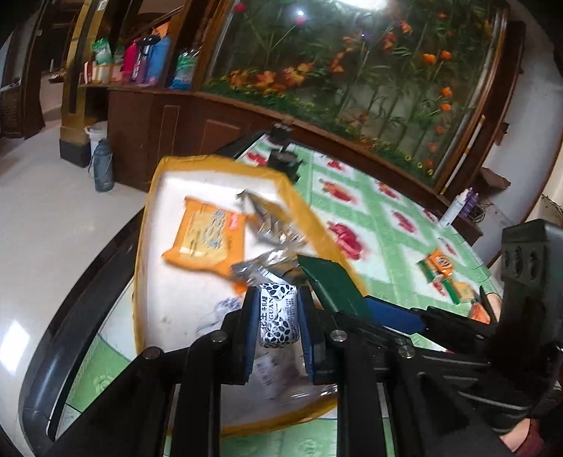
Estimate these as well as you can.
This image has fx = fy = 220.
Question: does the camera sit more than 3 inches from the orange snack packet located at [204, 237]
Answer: Yes

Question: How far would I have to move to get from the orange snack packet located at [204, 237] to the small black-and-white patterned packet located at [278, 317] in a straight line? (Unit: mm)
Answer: About 124 millimetres.

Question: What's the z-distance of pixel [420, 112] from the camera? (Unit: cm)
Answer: Maybe 113.9 centimetres.

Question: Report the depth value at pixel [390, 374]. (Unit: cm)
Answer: It's about 6.1 centimetres away.

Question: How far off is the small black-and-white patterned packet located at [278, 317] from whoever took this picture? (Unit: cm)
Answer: 11.0 centimetres.

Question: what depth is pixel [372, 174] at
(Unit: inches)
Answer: Around 52.9 inches.

